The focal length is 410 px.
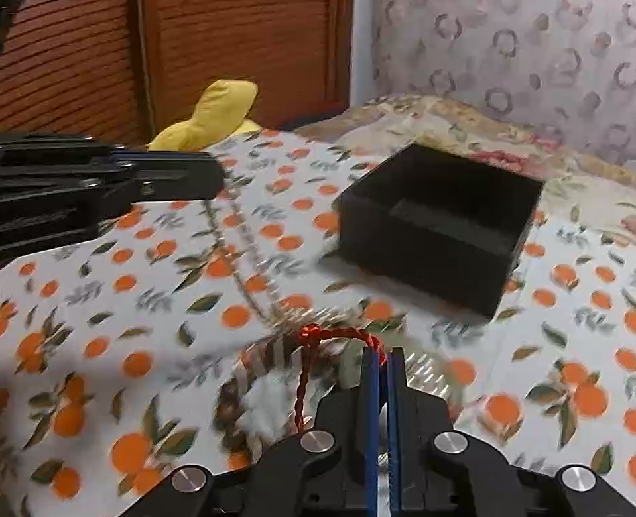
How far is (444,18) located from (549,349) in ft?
6.96

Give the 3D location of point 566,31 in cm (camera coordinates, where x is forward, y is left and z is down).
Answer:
(146.9, -114.1, -111.2)

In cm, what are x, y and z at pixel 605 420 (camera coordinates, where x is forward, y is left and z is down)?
(18.6, -16.9, 9.9)

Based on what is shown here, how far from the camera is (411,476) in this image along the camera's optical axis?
0.07 metres

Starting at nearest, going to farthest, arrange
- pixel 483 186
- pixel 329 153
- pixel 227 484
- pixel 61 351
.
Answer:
pixel 227 484
pixel 61 351
pixel 483 186
pixel 329 153

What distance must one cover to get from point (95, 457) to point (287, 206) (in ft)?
0.89

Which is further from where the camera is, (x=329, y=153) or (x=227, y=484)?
(x=329, y=153)

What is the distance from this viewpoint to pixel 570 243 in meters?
0.33

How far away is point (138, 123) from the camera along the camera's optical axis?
2.887 ft

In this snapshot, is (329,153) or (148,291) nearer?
(148,291)

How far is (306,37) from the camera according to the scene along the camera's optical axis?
1170 mm

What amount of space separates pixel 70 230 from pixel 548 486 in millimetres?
143

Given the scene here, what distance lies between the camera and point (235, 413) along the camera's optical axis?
8.50 inches

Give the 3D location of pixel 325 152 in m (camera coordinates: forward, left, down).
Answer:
(0.484, -0.007, -0.128)

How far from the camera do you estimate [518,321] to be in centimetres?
25.7

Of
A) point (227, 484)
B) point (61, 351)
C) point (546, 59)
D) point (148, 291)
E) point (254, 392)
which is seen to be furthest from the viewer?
point (546, 59)

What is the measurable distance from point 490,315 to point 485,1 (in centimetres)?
203.7

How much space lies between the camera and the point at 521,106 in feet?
5.96

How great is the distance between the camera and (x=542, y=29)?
60.58 inches

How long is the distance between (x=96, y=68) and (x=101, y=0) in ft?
0.50

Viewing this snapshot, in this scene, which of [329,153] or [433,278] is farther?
[329,153]

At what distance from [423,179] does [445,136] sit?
97.3cm

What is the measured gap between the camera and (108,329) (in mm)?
267
